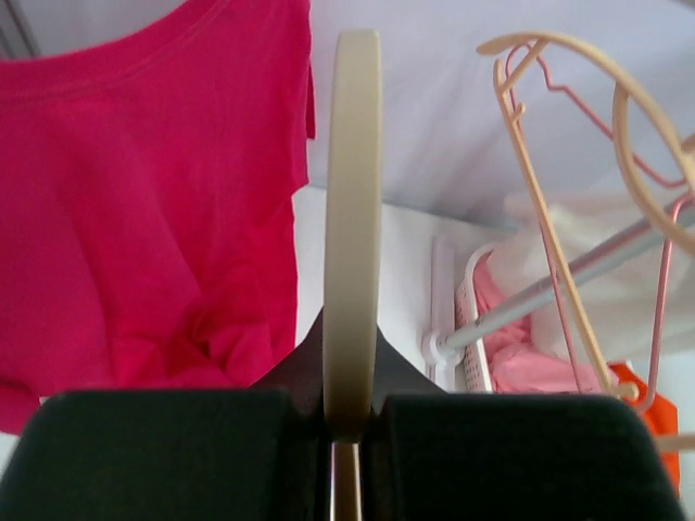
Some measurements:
- estimated depth of the surface at (355, 327) (mm): 66
- measured depth of the red t-shirt seen at (141, 217) (mm): 352
- the surface at (175, 35) distance from lens (mm): 282
- the surface at (42, 309) range from camera (mm): 272
- estimated depth of the surface at (411, 299) (mm): 656
- the surface at (460, 296) z-depth (mm): 635
- depth to the surface at (531, 377) (mm): 508
